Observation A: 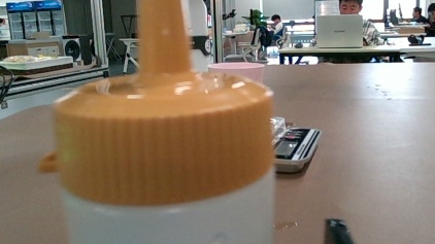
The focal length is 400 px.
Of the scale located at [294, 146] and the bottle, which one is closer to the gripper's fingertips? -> the bottle
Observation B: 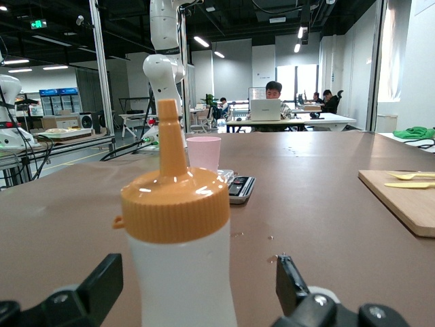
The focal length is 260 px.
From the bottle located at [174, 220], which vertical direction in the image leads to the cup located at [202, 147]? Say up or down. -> up
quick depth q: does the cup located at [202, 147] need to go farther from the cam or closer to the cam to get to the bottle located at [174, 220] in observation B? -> closer
